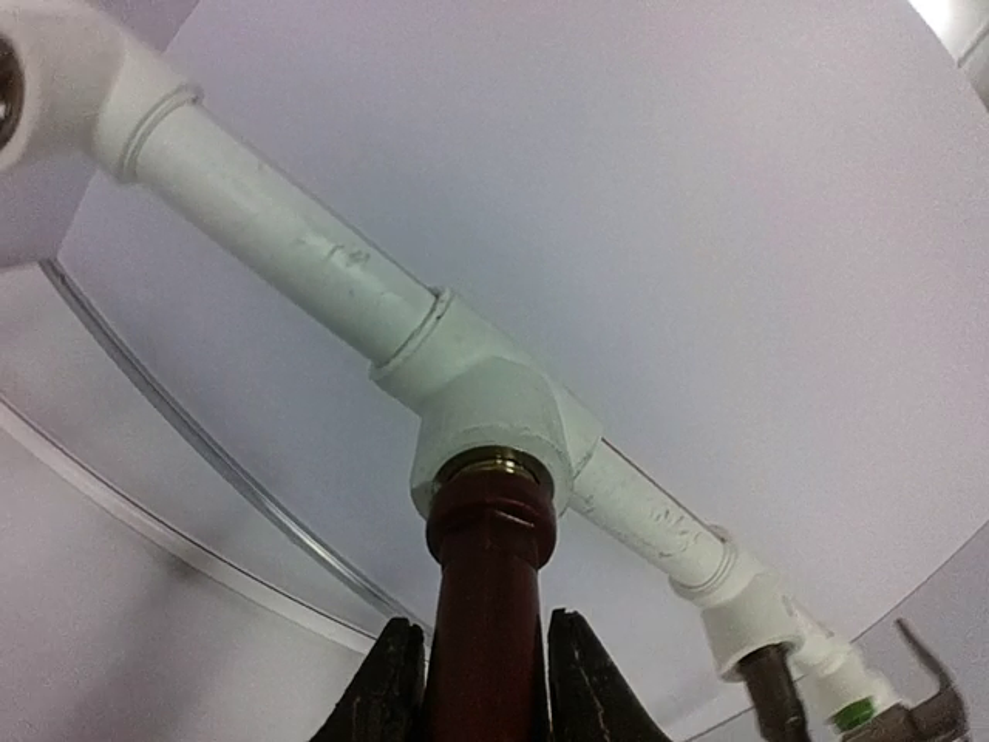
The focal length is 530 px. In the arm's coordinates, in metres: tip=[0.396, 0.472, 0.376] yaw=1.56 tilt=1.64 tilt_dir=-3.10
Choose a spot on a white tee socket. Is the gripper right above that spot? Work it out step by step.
White tee socket: at (478, 404)
Where the gripper would land: (494, 638)
Gap right in the image ≈ -0.021 m
Gap up in the image ≈ 0.048 m
Image right, in the arm's axes = (cos(yaw), sin(yaw)) = (cos(1.56), sin(1.56)) = (0.011, 1.000)
Image up, in the arm's axes = (-sin(yaw), cos(yaw)) = (-1.000, 0.011)
Move = gap right * image right + gap up * image up = -0.021 * (0.011, 1.000) + 0.048 * (-1.000, 0.011) = (-0.048, -0.020) m
New position = tip + move = (0.396, 0.472) + (-0.048, -0.020) = (0.348, 0.452) m
Length of the move = sqrt((-0.048)^2 + (-0.020)^2) = 0.052 m
Lined up (within 0.02 m)? 0.052 >= 0.02, so no
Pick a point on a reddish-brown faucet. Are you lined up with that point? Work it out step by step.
Reddish-brown faucet: at (487, 603)
Where the gripper would land: (494, 638)
Gap right in the image ≈ -0.011 m
Gap up in the image ≈ -0.004 m
Image right, in the arm's axes = (cos(yaw), sin(yaw)) = (cos(1.56), sin(1.56)) = (0.011, 1.000)
Image up, in the arm's axes = (-sin(yaw), cos(yaw)) = (-1.000, 0.011)
Move = gap right * image right + gap up * image up = -0.011 * (0.011, 1.000) + (-0.004) * (-1.000, 0.011) = (0.004, -0.011) m
New position = tip + move = (0.396, 0.472) + (0.004, -0.011) = (0.400, 0.461) m
Length of the move = sqrt(0.004^2 + (-0.011)^2) = 0.012 m
Lined up (within 0.02 m)? 0.012 < 0.02, so yes
